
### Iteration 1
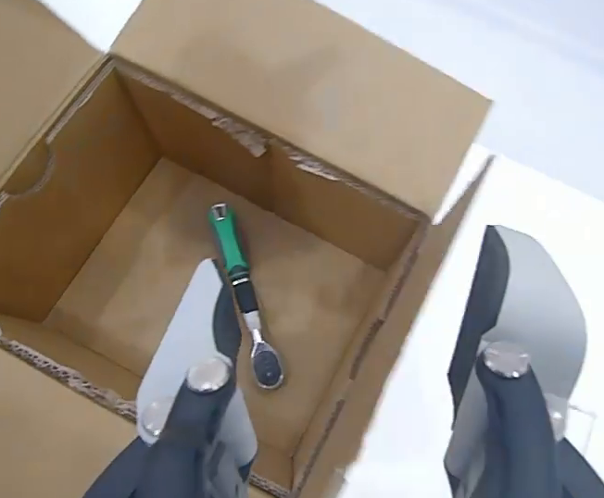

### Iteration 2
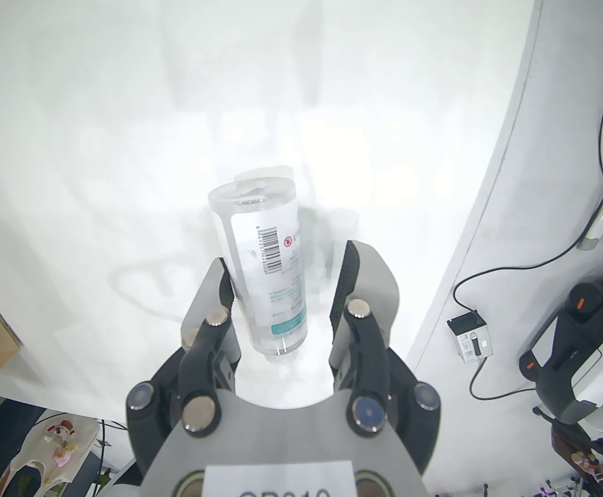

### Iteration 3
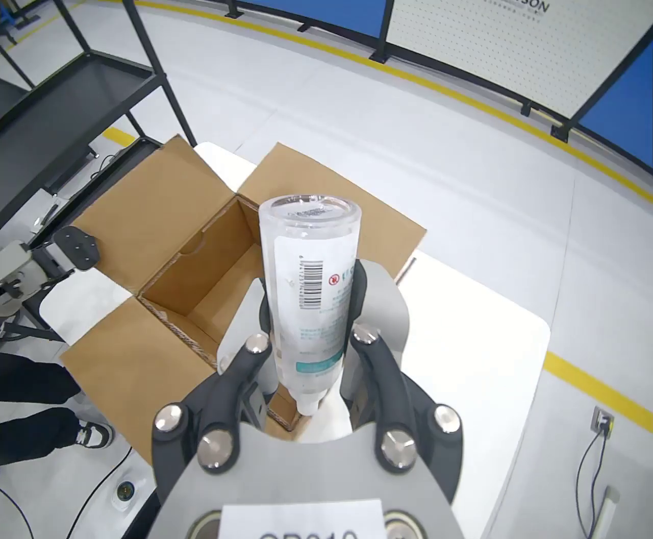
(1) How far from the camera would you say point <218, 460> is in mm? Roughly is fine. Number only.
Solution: 54
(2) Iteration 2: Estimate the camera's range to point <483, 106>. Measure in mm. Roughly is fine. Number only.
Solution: 96
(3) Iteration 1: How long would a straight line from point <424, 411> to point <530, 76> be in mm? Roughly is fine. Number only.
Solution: 1273
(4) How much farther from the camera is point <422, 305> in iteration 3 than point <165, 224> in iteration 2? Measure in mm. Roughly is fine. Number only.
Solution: 386
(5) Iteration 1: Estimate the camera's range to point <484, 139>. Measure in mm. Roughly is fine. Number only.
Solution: 1245
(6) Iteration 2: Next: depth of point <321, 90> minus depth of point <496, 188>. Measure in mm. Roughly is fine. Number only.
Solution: -553
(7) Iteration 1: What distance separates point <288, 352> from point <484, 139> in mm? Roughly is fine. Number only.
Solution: 1038
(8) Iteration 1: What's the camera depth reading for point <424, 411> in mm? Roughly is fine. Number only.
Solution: 461
